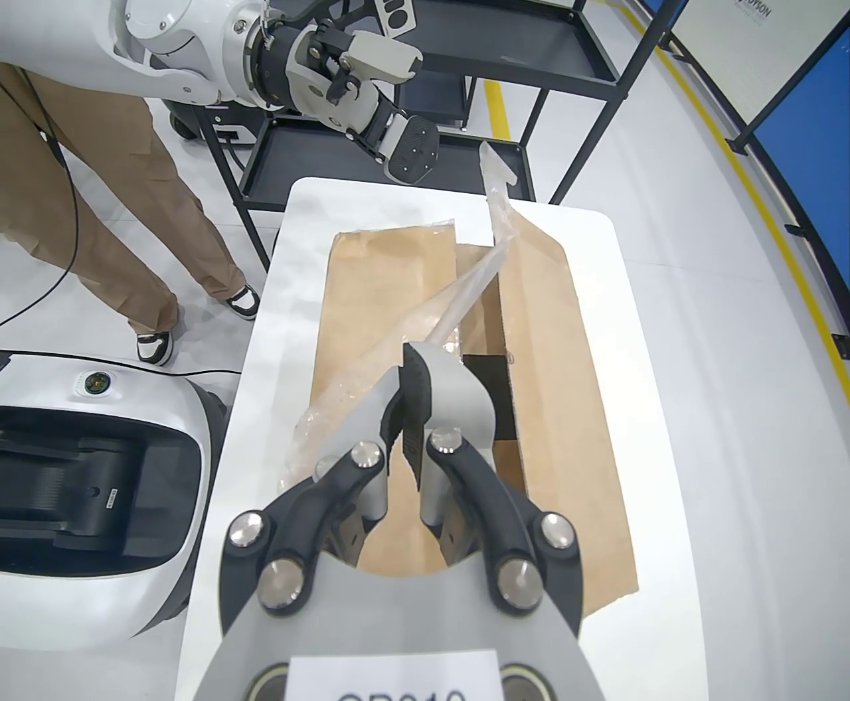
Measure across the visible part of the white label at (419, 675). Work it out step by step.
Real size ≈ 3.4 cm
Edge pixels: (287, 675), (499, 675)
Apparent size = 499 - 287 = 212 px
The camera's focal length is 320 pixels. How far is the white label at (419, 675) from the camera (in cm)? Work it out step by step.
Depth = focal length · real size / apparent size = 320 · 3.4 / 212 = 5.1 cm
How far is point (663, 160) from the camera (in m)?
1.636
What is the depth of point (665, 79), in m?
2.003
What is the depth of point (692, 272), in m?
1.372
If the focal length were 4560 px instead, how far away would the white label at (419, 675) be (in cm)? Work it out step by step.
Depth = focal length · real size / apparent size = 4560 · 3.4 / 212 = 73.1 cm
